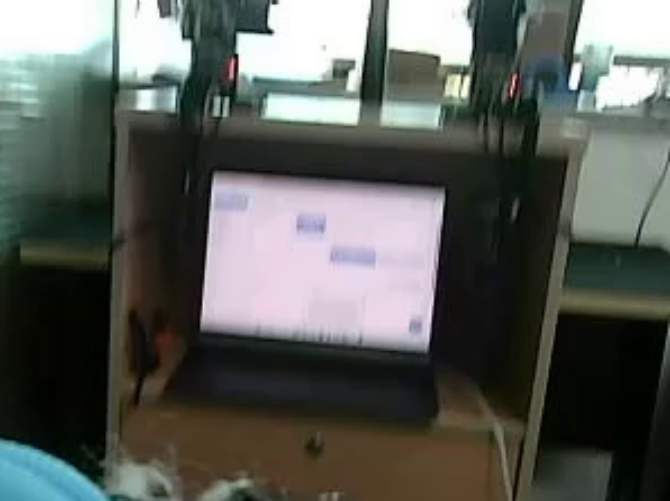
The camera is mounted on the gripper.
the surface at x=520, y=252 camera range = 1.377 metres.
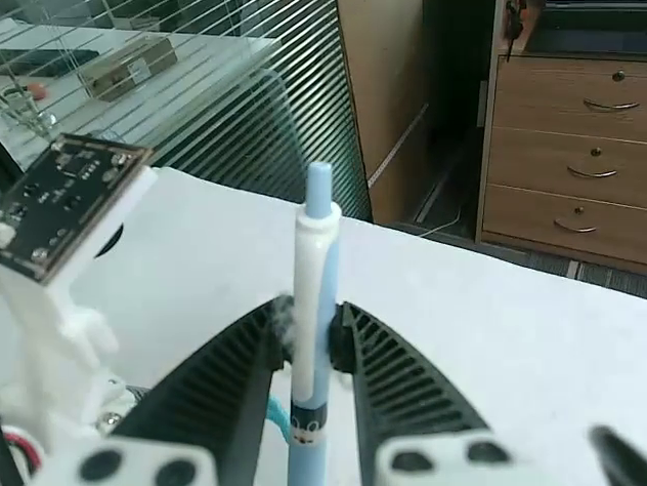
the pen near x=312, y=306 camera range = 0.120 metres.
